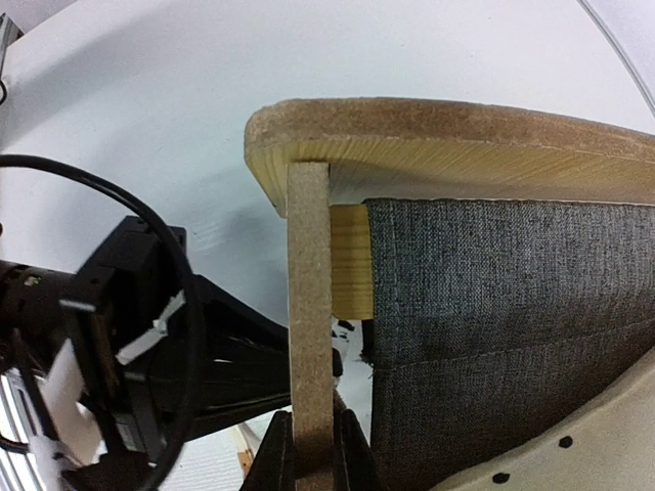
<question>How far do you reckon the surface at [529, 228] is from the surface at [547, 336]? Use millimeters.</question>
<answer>39 millimeters</answer>
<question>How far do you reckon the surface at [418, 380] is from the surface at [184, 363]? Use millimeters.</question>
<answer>78 millimeters</answer>
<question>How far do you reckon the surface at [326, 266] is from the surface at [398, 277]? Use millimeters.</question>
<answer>30 millimeters</answer>
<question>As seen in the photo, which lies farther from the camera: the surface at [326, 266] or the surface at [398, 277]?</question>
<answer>the surface at [398, 277]</answer>
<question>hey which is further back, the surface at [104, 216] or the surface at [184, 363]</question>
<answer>the surface at [104, 216]</answer>
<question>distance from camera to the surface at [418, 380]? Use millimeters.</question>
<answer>103 millimeters</answer>
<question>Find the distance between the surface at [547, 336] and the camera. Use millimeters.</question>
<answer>104 millimeters</answer>
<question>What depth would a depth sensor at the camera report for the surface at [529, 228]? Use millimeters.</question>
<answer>102 millimeters</answer>
